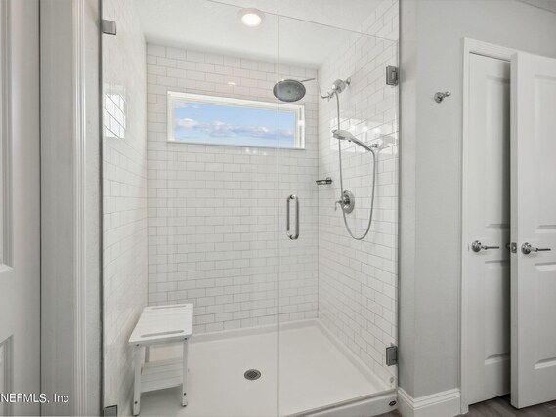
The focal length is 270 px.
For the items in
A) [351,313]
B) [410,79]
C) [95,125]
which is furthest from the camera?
[351,313]

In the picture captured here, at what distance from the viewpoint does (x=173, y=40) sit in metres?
1.64

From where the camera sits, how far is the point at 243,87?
1746 mm

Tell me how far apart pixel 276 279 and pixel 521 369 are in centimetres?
155

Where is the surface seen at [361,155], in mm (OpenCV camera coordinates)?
(557, -355, 1820)

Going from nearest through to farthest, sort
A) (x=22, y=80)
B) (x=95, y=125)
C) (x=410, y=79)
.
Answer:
1. (x=22, y=80)
2. (x=95, y=125)
3. (x=410, y=79)

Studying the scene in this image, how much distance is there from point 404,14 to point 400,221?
1.21m

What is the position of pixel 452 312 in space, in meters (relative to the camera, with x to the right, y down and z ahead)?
(1.03, 0.62, 1.60)

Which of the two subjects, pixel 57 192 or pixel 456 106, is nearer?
pixel 57 192

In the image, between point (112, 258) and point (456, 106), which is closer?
point (112, 258)

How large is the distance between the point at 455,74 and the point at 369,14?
0.75 metres

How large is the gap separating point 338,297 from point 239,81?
1615mm

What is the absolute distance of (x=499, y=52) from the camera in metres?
1.68

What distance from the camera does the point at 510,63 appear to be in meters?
1.68

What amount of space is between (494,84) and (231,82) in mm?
1652

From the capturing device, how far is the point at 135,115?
153 cm

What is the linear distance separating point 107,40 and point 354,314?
2.12m

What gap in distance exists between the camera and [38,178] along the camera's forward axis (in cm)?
98

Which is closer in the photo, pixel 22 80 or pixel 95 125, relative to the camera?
pixel 22 80

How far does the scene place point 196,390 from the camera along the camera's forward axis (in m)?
1.58

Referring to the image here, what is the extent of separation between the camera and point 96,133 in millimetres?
1148

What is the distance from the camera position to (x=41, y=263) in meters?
0.99

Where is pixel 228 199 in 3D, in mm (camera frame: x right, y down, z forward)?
(-331, -58, 1777)
